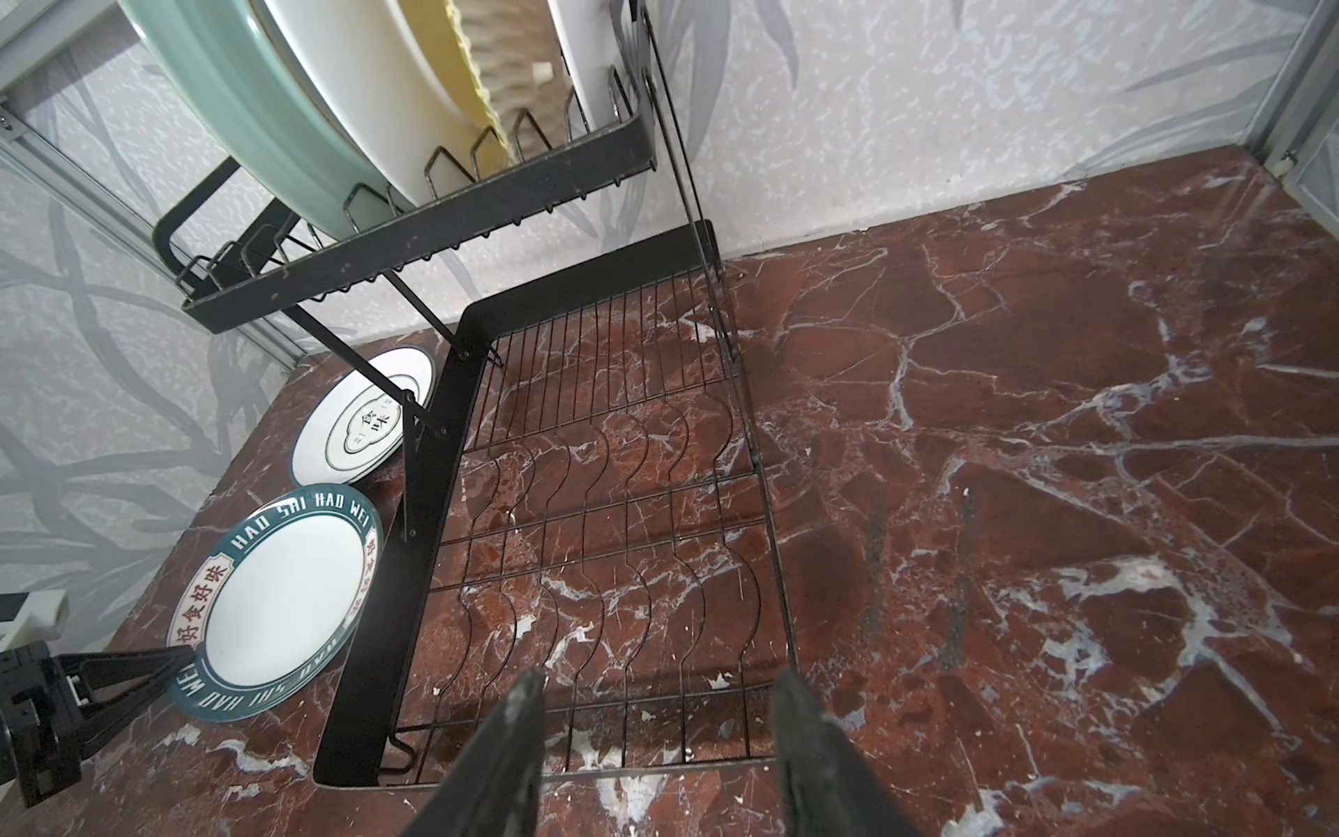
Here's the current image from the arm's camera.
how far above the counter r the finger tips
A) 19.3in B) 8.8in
B

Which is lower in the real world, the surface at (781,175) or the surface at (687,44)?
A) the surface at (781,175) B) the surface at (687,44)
A

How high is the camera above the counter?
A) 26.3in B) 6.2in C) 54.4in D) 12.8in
D

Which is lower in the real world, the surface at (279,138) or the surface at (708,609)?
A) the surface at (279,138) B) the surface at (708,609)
B

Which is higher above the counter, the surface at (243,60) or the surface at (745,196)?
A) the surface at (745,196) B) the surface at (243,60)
B

